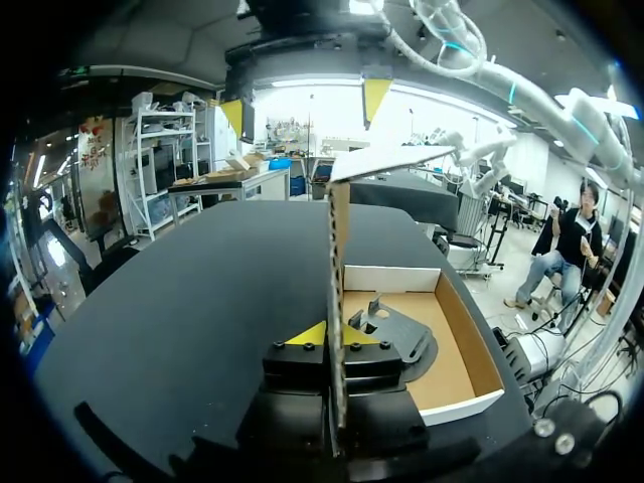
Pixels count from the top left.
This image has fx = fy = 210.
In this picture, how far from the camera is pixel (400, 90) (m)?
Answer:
Roughly 3.44 m
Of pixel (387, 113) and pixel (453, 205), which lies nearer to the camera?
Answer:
Pixel (453, 205)
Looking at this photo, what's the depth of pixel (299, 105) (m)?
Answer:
Roughly 3.84 m
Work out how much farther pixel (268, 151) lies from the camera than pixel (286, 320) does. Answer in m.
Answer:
Roughly 4.00 m
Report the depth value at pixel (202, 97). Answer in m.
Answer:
Roughly 2.83 m
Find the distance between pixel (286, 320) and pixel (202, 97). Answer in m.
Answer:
Roughly 4.77 m
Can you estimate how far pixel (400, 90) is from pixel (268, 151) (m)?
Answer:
Roughly 3.27 m
